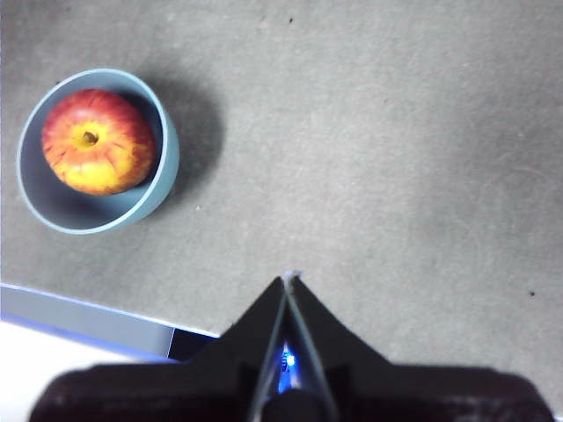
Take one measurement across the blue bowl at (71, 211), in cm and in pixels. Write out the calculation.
True size ≈ 12.2 cm
Opposite edges: (17, 178), (173, 124)
Size in the image = √((173 - 17)² + (178 - 124)²) = 165 px
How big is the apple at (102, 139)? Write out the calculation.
True size ≈ 7.1 cm
Opposite edges: (55, 173), (140, 113)
Size in the image = √((140 - 55)² + (173 - 113)²) = 104 px
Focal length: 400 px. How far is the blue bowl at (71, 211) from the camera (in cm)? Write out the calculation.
Depth = focal length × true size / size in the image = 400 × 12.2 / 165 = 29.6 cm
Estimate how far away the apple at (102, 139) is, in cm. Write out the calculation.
Depth = focal length × true size / size in the image = 400 × 7.1 / 104 = 27.3 cm
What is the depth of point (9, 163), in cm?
36.7
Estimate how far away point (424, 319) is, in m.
0.28
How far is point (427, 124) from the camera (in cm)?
29.5
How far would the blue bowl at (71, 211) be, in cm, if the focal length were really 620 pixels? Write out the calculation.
Depth = focal length × true size / size in the image = 620 × 12.2 / 165 = 45.8 cm
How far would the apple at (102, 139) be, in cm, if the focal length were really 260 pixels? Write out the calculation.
Depth = focal length × true size / size in the image = 260 × 7.1 / 104 = 17.8 cm
